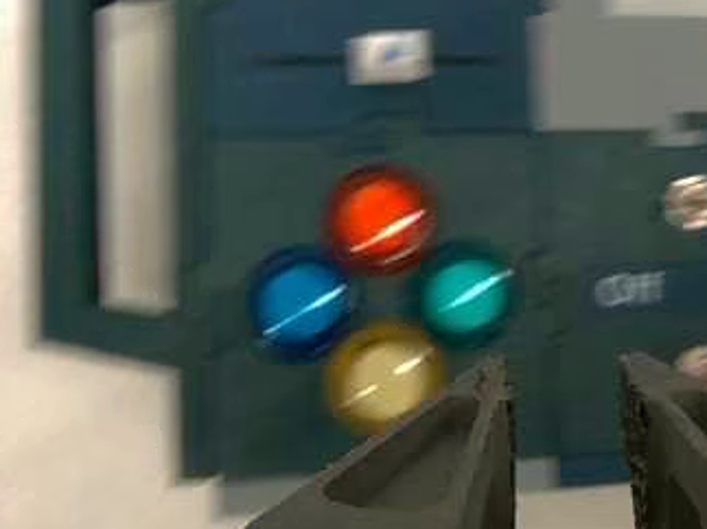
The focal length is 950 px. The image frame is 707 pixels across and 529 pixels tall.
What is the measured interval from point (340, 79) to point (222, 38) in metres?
0.04

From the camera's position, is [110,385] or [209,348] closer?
[209,348]

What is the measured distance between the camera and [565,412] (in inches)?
11.31

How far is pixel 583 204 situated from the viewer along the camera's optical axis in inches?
11.40

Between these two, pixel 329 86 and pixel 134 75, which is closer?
pixel 329 86

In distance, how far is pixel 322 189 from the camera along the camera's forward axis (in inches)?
11.28

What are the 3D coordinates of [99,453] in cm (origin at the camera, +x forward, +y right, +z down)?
(36.4, -9.0, 6.8)

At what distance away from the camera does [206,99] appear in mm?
286

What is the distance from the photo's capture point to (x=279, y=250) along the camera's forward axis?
28.5cm

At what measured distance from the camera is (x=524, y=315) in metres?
0.29

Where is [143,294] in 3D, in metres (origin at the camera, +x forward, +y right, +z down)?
(0.361, -0.074, 0.010)

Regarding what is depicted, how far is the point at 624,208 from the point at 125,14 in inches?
7.78

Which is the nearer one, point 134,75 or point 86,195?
point 86,195

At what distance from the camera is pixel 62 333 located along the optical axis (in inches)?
11.14

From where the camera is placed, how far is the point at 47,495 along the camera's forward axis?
14.31 inches

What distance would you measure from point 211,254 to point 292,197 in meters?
0.03

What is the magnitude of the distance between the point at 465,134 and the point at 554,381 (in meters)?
0.08

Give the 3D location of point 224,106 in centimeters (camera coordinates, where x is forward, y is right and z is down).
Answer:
(28.6, -3.7, -4.7)

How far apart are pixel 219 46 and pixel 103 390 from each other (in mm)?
144

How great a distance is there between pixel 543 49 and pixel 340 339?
0.11 m

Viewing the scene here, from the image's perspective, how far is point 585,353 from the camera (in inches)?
11.34
